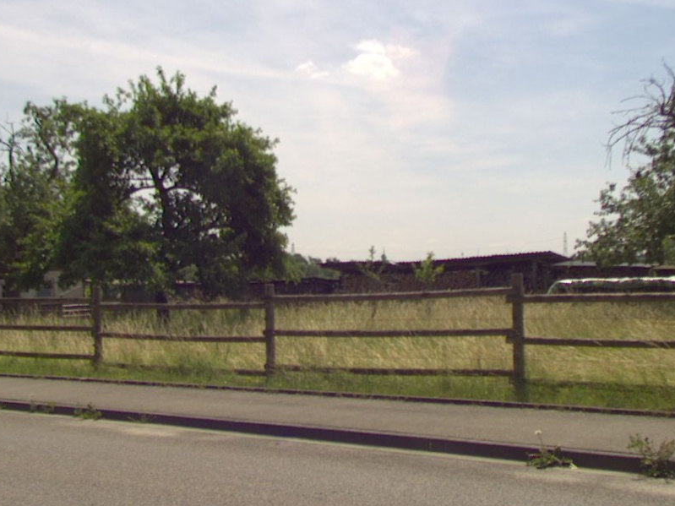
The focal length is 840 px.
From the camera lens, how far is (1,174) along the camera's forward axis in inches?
1352

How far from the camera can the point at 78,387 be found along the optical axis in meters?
12.9

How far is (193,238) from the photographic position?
24.1 meters

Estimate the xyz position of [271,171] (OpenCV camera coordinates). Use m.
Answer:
(-2.01, -2.37, 25.46)

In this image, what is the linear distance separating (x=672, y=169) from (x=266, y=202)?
11.1 meters

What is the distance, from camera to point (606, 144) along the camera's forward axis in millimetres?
28134

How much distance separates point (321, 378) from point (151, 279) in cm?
1174

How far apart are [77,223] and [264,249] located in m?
6.00

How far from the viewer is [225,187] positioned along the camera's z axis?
24.8 meters

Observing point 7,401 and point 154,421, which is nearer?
point 154,421

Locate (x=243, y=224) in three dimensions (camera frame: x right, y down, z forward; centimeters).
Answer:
(-306, -90, 2719)

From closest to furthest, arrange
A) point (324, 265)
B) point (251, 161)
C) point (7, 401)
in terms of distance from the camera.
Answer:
point (7, 401) < point (251, 161) < point (324, 265)

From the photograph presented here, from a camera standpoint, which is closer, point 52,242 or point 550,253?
point 52,242

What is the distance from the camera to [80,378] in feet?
44.7

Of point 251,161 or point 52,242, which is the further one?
point 52,242

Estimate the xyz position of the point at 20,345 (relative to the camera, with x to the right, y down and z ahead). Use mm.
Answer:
(-6334, 1782, 16427)

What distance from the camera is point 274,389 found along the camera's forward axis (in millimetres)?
11485

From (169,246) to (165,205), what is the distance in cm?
172

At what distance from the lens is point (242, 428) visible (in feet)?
31.4

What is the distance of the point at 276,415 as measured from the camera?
9747mm

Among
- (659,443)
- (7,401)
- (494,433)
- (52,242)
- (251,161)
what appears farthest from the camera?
(52,242)

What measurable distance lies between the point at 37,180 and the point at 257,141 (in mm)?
8823

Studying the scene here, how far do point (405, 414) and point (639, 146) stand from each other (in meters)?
17.8
